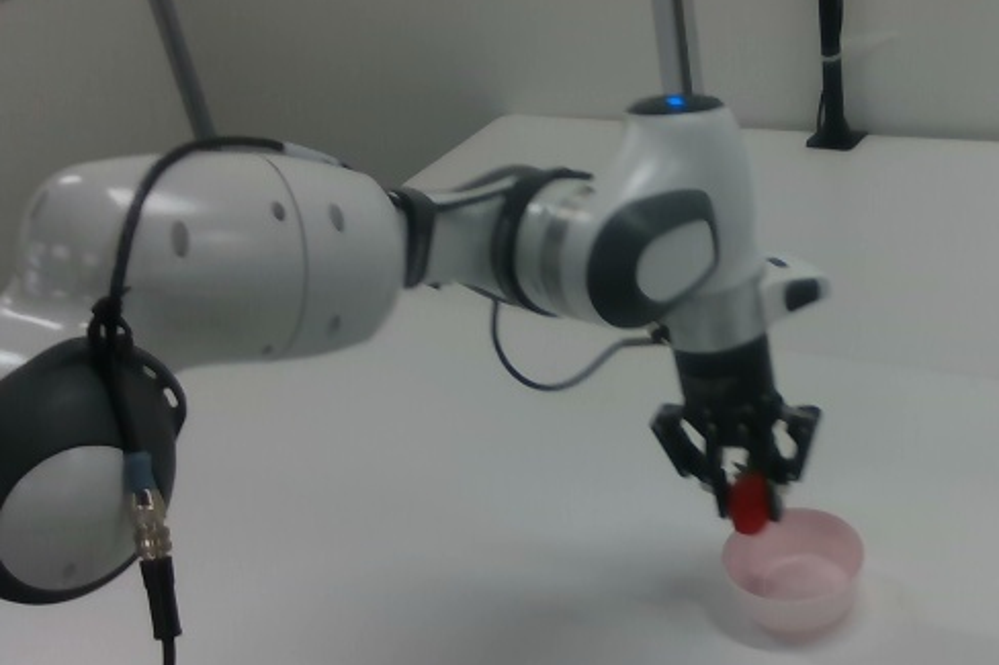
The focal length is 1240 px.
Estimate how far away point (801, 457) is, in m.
0.97
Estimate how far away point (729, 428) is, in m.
0.97
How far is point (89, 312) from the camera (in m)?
0.56
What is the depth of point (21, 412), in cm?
51.3
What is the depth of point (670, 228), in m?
0.80
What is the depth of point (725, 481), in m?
1.03
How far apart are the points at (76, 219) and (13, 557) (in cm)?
15.5
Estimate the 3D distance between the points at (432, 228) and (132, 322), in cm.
27.5
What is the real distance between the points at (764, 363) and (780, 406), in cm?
4.5
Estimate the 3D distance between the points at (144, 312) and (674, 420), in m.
0.50
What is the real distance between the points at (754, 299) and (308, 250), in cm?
37.1
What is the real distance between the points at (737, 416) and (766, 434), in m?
0.03
